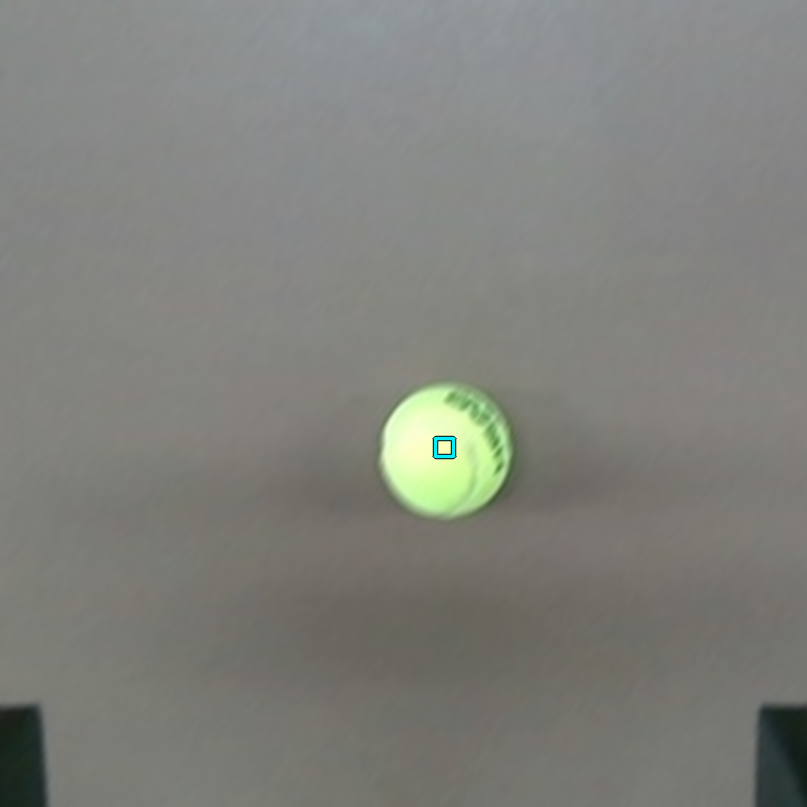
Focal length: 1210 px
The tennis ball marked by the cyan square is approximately 7cm in width.
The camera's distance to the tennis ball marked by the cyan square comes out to 60cm.
